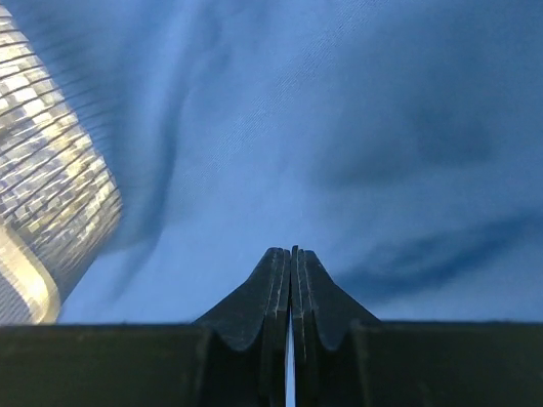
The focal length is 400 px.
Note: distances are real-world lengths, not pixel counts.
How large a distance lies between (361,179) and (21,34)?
14.7 cm

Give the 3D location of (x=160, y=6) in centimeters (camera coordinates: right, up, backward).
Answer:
(-4.1, 7.3, -15.0)

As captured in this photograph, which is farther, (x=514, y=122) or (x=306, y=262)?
(x=514, y=122)

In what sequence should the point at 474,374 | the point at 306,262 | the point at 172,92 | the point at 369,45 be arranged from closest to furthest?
1. the point at 474,374
2. the point at 306,262
3. the point at 369,45
4. the point at 172,92

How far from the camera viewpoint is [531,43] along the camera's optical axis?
13.2 cm

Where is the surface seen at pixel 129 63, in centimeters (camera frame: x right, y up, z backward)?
(-5.6, 5.6, -16.3)

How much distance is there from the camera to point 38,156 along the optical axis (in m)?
0.152

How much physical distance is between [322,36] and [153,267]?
0.144 metres

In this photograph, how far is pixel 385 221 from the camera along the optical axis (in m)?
0.177

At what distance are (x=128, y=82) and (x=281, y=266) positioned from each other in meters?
0.102

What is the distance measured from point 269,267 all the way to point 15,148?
0.327 ft

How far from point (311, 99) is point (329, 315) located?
0.097 m

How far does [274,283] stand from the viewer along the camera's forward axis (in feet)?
0.343

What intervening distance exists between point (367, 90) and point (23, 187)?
127 mm

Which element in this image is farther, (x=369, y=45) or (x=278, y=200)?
(x=278, y=200)

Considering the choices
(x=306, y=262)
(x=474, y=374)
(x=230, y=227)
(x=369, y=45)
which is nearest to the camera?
(x=474, y=374)

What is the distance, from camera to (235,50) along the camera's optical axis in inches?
6.02

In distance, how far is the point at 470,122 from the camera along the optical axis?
0.489ft

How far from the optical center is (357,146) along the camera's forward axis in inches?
6.38

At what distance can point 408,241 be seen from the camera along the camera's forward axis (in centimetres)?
18.0

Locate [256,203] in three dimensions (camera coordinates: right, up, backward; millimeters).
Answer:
(-7, 0, -185)

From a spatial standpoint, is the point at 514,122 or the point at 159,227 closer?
the point at 514,122

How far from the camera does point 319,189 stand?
17.5 cm
